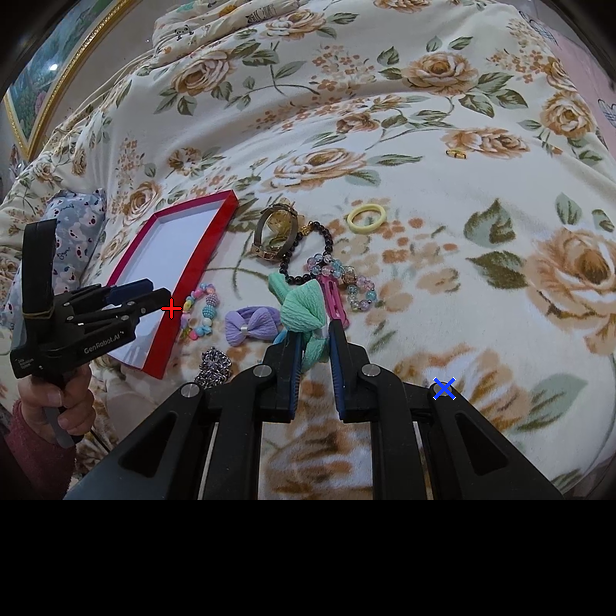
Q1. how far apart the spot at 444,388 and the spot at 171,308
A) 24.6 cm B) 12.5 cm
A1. A

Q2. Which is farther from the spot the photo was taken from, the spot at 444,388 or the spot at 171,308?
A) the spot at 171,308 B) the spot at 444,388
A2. A

